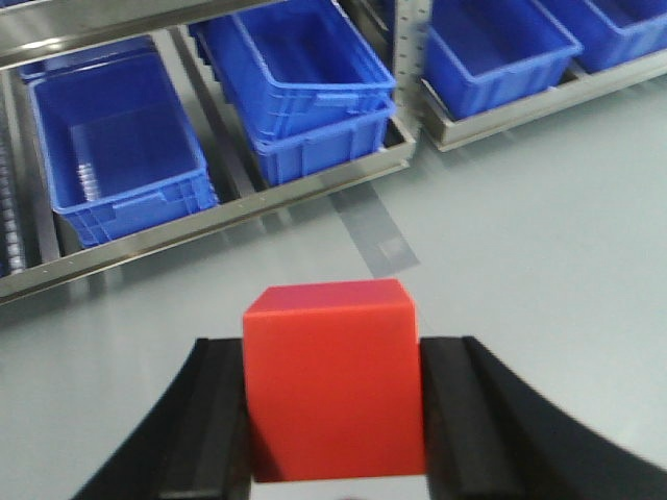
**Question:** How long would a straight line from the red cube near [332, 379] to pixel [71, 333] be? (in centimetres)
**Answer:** It's about 133.7 centimetres.

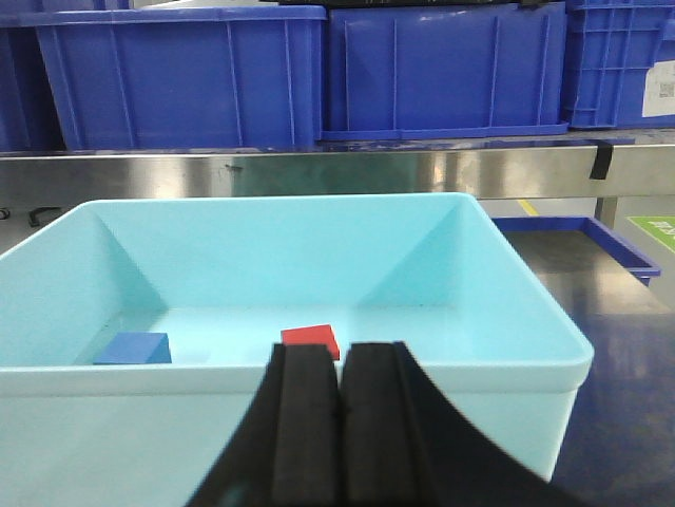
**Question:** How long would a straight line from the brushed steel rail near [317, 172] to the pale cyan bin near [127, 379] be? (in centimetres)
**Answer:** It's about 38.8 centimetres.

